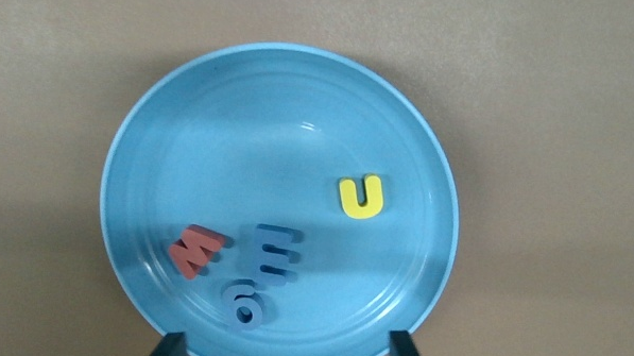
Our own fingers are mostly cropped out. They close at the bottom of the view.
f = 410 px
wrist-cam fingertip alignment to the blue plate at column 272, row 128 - left: 0.5 inches, up: 3.5 inches
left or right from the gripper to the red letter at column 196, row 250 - left
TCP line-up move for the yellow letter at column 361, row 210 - right: 1.5 inches, up: 1.6 inches
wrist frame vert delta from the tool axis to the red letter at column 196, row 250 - up: 0.6 inches
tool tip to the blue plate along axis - 3.1 inches
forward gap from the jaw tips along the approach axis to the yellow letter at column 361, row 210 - 3.0 inches
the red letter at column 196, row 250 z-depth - 9.7 inches
